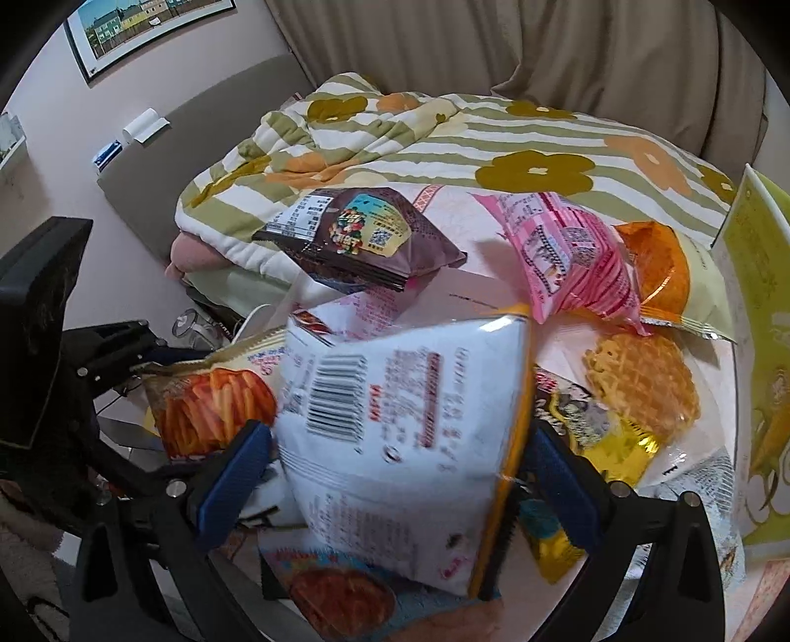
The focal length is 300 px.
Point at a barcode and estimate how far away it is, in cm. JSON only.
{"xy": [335, 413], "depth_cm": 11.3}
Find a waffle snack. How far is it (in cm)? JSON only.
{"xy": [640, 378], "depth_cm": 14.1}
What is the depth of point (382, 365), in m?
0.11
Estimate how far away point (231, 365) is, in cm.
15.7
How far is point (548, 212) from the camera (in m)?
0.17
